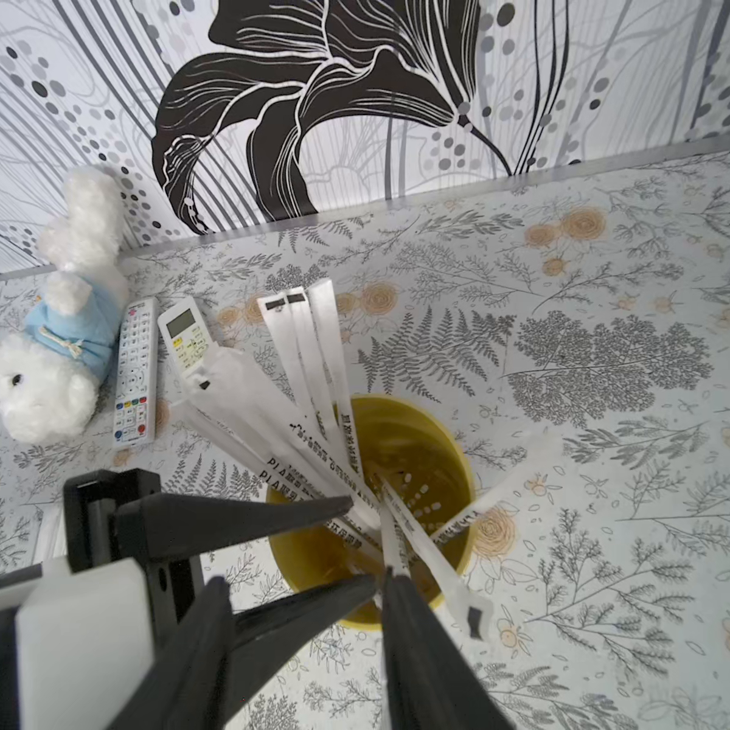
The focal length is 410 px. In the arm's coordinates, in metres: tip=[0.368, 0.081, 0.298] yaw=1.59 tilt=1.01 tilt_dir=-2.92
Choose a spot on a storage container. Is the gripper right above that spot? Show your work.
Storage container: at (436, 442)
Spot straight below the gripper: (363, 604)
Offset right in the picture ≈ 0.035 m
Offset up in the picture ≈ 0.080 m
Picture right, in the arm's axes = (cos(yaw), sin(yaw)) = (cos(1.59), sin(1.59)) = (-0.019, 1.000)
Picture up, in the arm's axes = (-sin(yaw), cos(yaw)) = (-1.000, -0.019)
Move = offset right × picture right + offset up × picture up = 0.035 × (-0.019, 1.000) + 0.080 × (-1.000, -0.019) = (-0.081, 0.033) m
New position = tip + move = (0.368, 0.081) + (-0.081, 0.033) = (0.287, 0.114) m
Distance to move = √((-0.081)² + 0.033²) = 0.087 m
Lined up (within 0.02 m)? 0.087 ≥ 0.02, so no
